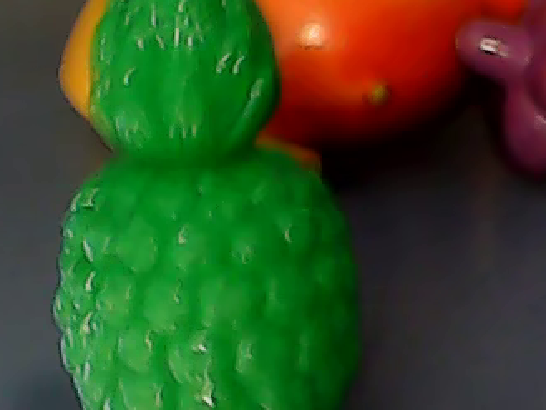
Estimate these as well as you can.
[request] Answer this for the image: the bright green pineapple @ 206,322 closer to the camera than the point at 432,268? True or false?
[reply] True
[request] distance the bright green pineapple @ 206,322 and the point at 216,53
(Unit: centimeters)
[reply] Somewhere around 3.8cm.
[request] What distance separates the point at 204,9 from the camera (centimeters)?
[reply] Its depth is about 15.4cm.
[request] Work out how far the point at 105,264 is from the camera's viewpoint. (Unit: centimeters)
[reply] The point at 105,264 sits about 15.6cm away.
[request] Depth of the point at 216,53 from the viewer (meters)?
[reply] The point at 216,53 sits about 0.155m away.
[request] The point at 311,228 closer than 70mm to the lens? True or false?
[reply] False
